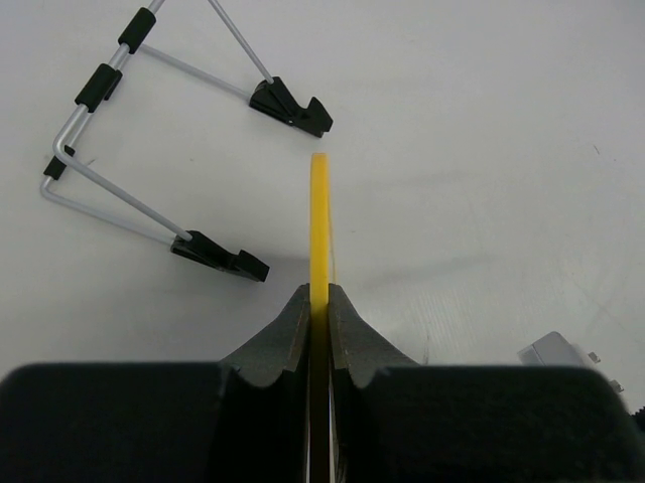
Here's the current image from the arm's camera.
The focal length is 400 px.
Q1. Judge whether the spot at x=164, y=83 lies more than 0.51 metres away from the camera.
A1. No.

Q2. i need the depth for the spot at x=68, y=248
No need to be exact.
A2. ~0.28 metres.

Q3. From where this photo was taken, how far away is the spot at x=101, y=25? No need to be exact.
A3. ~0.33 metres.

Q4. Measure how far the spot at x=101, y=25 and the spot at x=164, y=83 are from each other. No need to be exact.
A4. ~0.07 metres.

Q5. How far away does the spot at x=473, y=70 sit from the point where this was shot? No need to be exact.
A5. ~0.45 metres.

